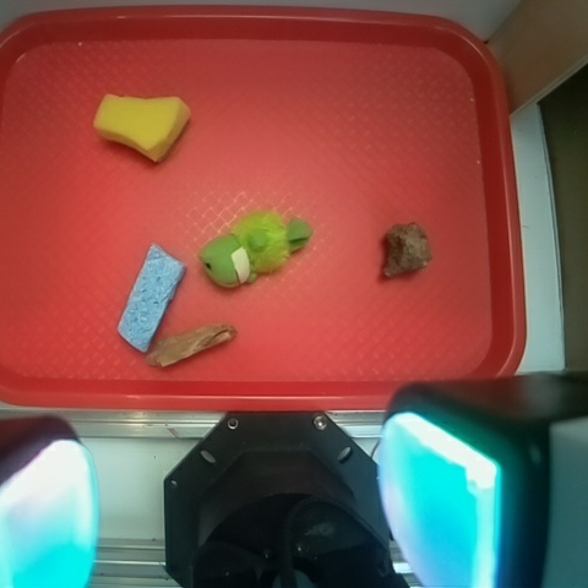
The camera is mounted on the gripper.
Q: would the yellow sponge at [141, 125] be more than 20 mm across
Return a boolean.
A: true
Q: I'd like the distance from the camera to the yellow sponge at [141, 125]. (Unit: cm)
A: approx. 26.7 cm
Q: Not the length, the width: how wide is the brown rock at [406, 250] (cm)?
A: approx. 3.2 cm
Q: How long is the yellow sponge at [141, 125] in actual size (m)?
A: approx. 0.058 m
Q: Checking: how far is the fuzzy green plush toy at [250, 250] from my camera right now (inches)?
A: approx. 10.1 in
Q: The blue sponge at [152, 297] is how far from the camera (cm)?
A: approx. 26.7 cm
